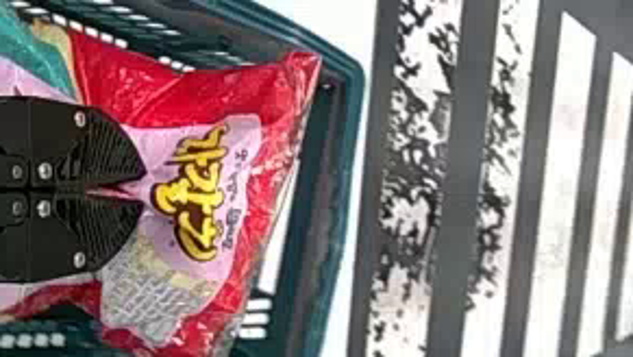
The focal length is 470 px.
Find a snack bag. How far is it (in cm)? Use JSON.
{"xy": [212, 120], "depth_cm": 24.8}
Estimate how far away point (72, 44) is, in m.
0.251
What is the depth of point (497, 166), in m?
2.322
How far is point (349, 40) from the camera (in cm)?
50.4
